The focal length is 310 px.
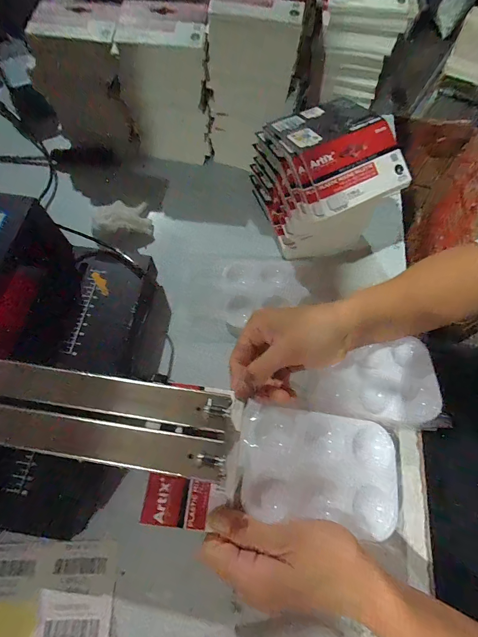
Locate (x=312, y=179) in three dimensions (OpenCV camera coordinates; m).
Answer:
(0.070, -0.132, 0.294)

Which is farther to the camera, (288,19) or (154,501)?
(288,19)

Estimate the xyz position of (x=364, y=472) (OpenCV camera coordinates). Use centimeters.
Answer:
(10.0, 12.3, 25.3)

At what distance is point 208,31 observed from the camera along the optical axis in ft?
1.093

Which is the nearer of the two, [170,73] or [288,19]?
[288,19]

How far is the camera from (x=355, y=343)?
0.901 feet

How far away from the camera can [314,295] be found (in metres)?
0.366

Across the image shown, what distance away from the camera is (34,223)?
288 mm

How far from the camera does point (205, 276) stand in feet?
1.234

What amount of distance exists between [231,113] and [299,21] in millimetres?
116

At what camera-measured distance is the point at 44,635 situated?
0.250 m

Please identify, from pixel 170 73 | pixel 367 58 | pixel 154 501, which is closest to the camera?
pixel 154 501

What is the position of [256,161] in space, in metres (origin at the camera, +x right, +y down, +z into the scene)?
(0.022, -0.204, 0.397)

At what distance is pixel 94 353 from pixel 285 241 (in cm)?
24.5

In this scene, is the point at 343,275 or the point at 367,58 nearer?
the point at 343,275

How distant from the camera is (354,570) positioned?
0.648ft

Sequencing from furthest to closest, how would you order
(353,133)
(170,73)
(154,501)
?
(170,73) > (353,133) > (154,501)

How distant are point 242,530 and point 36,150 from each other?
0.544 m

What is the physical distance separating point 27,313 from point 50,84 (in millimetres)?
307

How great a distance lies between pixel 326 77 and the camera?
45.6 centimetres

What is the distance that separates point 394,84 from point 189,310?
1.661 ft

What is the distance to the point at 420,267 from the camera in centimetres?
31.3

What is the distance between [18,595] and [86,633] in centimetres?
6.5
